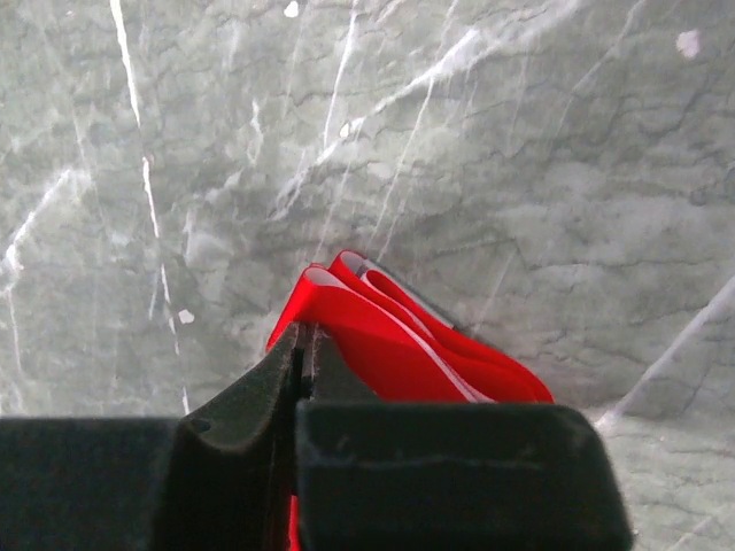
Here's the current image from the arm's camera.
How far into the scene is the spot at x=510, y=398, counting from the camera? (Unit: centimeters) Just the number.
13.9

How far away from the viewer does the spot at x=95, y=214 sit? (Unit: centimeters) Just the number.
20.1

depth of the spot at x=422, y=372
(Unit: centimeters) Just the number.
14.2

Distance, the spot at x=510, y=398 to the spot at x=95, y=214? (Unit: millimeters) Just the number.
175

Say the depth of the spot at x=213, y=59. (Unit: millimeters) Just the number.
150

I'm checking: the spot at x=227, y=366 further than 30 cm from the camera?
no

